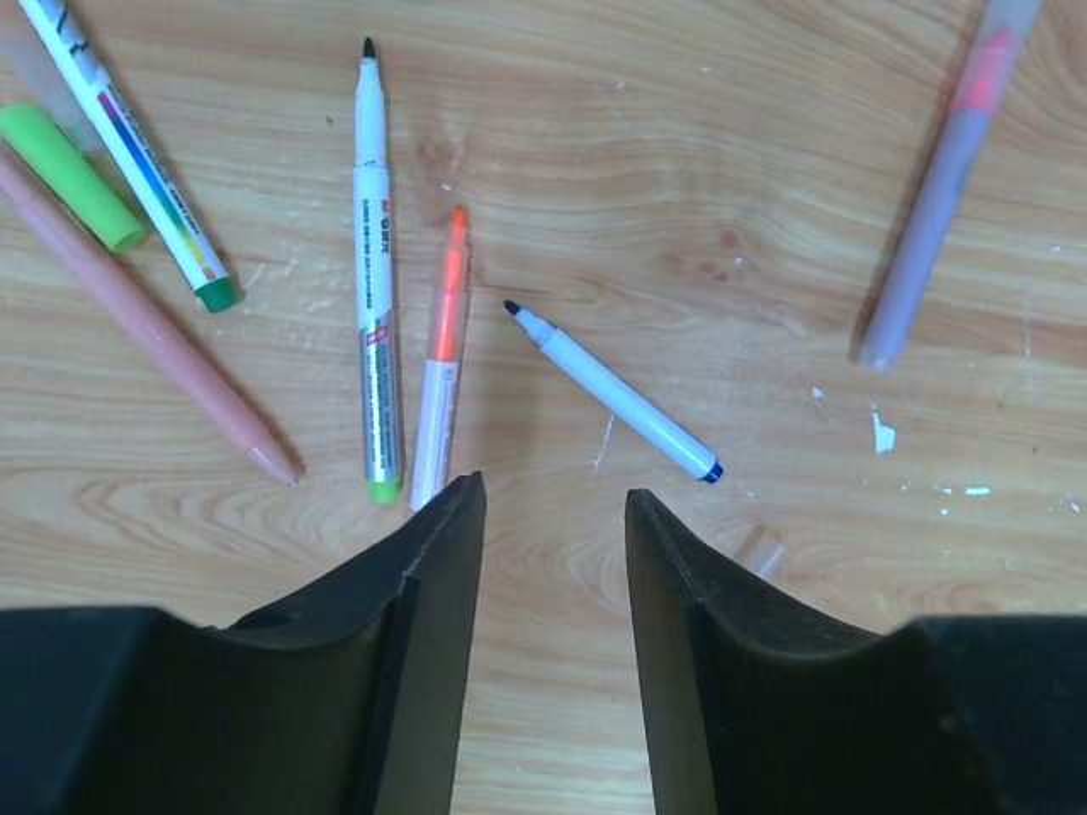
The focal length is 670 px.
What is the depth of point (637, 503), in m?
0.129
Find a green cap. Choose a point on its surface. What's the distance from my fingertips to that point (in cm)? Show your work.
Where the fingertips would meet: pixel (550, 496), depth: about 14.9 cm
Green cap: pixel (31, 134), depth: about 18.0 cm
Ahead = object depth - fingertip depth = 18.0 - 14.9 = 3.1 cm
Right of the fingertips: about -14.2 cm
Down from the fingertips: about -9.5 cm
Straight-line distance = sqrt(ahead^2 + right^2 + down^2) = sqrt(3.1^2 + (-14.2)^2 + (-9.5)^2) = 17.4 cm
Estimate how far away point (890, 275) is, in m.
0.206
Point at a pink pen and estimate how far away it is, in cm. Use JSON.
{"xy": [104, 279], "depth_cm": 18.7}
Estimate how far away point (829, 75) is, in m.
0.197
